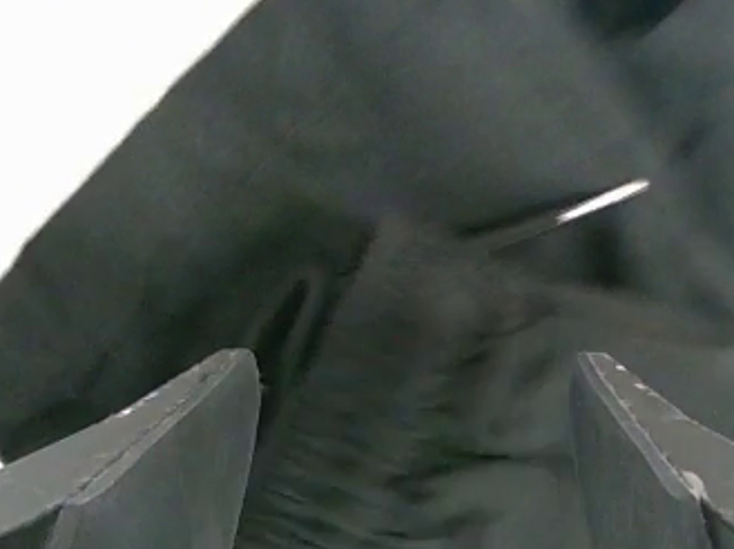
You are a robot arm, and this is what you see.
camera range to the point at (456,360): 9 inches
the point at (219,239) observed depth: 8 inches
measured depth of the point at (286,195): 8 inches
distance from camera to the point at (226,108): 8 inches
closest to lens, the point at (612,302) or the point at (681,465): The point at (681,465)
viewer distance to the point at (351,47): 8 inches
